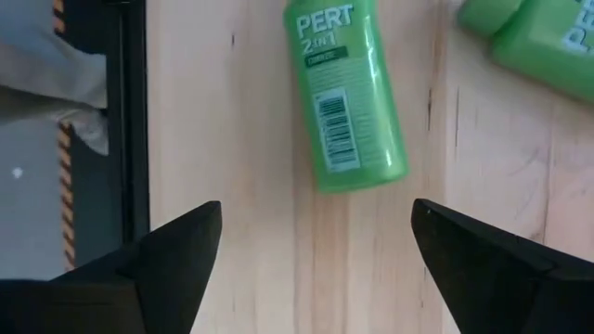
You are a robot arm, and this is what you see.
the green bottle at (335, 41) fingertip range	6.5 centimetres
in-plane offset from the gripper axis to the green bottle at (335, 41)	right: 0.5 centimetres and up: 6.0 centimetres
